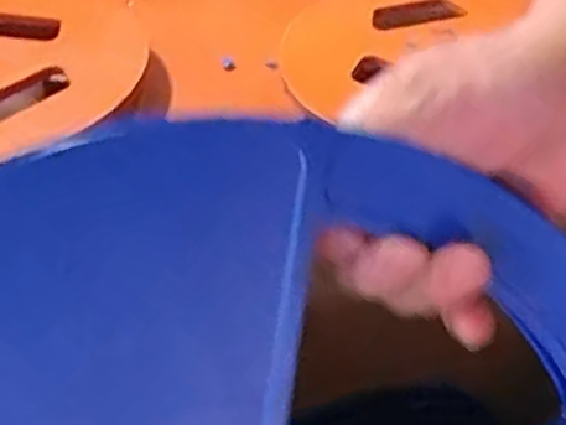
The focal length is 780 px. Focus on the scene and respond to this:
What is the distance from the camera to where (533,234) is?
0.814 ft

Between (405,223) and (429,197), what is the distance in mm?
11

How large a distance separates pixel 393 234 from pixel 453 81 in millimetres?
50

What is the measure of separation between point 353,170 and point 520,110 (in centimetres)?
5.6

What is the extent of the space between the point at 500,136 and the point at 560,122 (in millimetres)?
21

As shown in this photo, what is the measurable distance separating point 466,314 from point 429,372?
1.296 feet

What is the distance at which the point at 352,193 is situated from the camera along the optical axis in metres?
0.236

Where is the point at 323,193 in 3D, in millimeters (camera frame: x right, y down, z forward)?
(13, -5, 235)

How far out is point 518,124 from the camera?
240mm

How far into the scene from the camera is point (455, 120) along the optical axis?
23.6 centimetres

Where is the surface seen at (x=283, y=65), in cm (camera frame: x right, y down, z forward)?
(0.1, -12.6, 68.8)

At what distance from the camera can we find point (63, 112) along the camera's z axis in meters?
0.715

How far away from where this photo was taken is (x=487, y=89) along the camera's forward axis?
23.7cm

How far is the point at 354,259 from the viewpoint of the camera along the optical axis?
24.9cm

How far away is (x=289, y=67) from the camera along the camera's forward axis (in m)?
0.682

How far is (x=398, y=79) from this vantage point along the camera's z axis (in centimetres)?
25.1

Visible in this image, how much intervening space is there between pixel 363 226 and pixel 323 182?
0.062 feet

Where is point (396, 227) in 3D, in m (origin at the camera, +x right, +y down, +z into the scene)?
(0.036, 0.005, 0.241)
